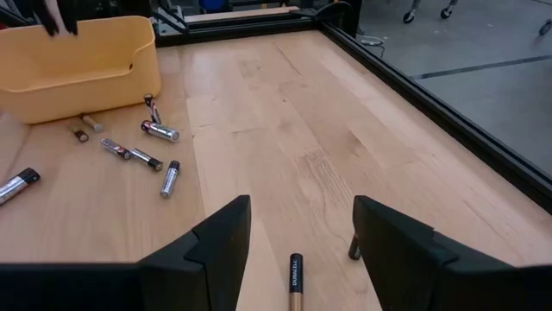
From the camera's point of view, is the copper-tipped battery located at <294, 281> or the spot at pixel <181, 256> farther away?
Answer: copper-tipped battery located at <294, 281>
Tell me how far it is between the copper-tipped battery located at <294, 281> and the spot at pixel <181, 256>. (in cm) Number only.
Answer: 16.6
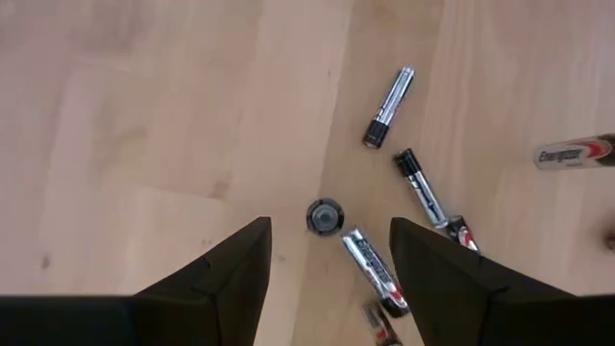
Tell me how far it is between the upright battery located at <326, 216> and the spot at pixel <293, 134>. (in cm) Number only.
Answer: 4.3
